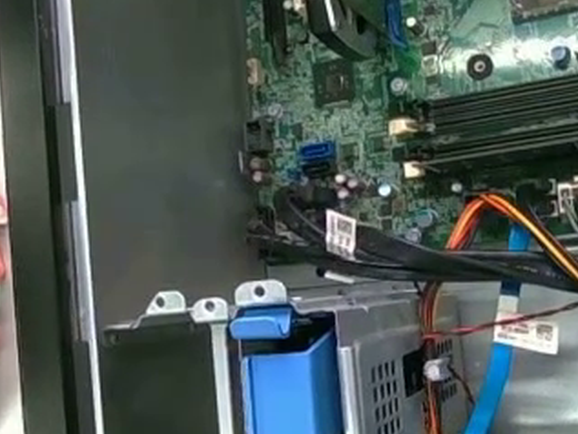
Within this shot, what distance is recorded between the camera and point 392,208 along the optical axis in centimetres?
34.3

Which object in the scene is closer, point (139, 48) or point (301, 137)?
point (139, 48)

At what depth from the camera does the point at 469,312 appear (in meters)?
0.340

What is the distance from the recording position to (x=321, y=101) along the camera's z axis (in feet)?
1.194

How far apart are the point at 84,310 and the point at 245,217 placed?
140 mm

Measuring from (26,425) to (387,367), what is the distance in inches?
4.67

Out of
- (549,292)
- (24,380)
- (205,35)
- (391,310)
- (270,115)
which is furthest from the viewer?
(270,115)

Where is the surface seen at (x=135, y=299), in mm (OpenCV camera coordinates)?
(-54, 30, 259)

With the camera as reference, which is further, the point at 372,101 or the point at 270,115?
the point at 270,115

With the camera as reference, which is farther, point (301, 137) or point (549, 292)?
point (301, 137)

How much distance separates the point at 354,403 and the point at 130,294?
3.62 inches

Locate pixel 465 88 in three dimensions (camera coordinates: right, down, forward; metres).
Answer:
(0.081, -0.059, 0.332)

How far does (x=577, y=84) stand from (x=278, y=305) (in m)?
0.175

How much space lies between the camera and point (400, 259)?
0.890ft

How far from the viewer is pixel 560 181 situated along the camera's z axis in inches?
11.81

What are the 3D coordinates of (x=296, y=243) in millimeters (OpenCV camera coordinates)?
(3, 11, 303)

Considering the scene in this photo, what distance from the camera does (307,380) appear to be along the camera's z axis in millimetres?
206

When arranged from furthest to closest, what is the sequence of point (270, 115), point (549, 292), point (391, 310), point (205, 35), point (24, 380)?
point (270, 115)
point (205, 35)
point (549, 292)
point (391, 310)
point (24, 380)

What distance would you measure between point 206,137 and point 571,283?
0.171 meters

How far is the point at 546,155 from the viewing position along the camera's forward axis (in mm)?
300

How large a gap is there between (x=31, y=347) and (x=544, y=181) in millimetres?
211

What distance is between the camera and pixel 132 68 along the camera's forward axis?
279 mm

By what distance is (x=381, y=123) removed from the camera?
349 millimetres
